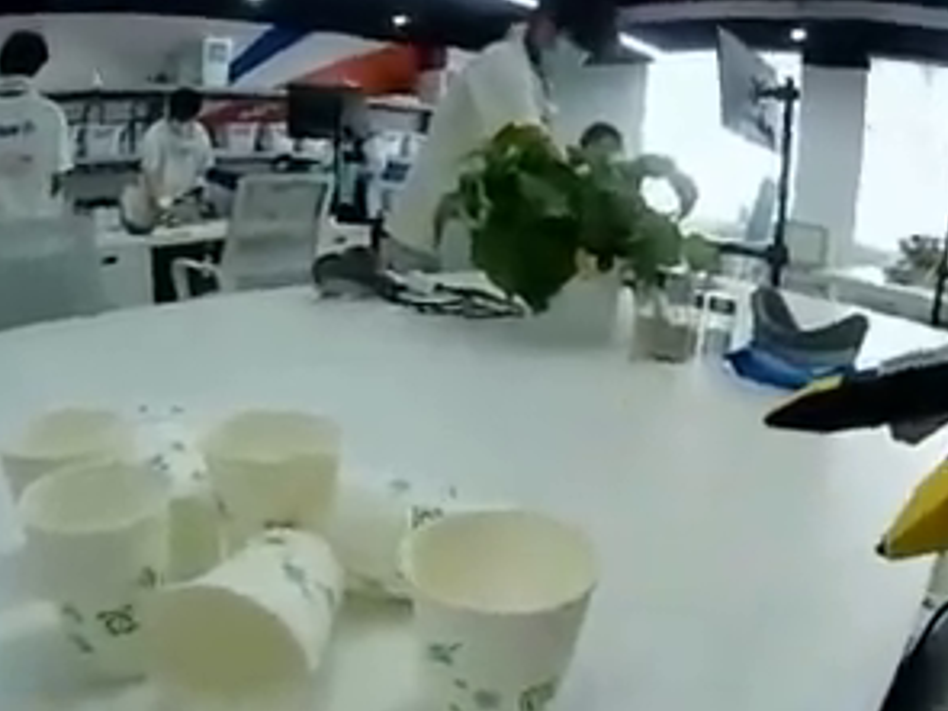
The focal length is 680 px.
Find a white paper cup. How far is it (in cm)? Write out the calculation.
Position in the image: (271, 458)
Opposite edges: (213, 484), (338, 456)
Apparent span = sqrt((338 - 213)^2 + (484 - 456)^2) = 128 px
Physical span ≈ 6.4 cm
Distance from the camera = focal length * physical span / apparent span = 680 * 6.4 / 128 = 34.0 cm
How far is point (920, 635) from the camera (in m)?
0.320
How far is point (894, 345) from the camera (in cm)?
121.8
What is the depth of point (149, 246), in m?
2.617
